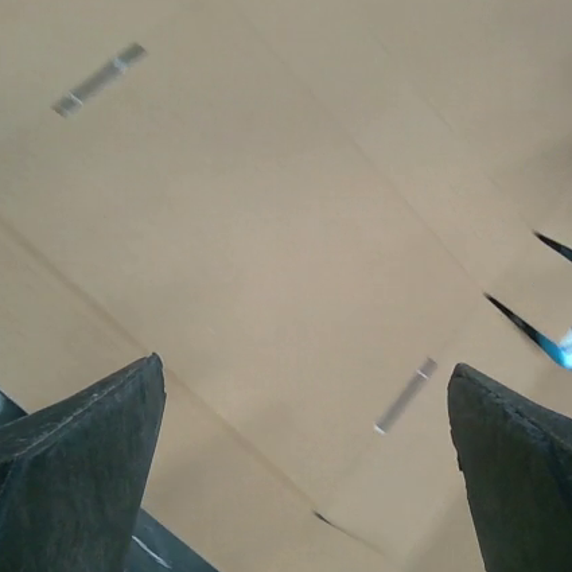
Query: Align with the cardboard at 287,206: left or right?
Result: Left!
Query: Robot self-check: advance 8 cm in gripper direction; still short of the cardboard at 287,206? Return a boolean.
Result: true
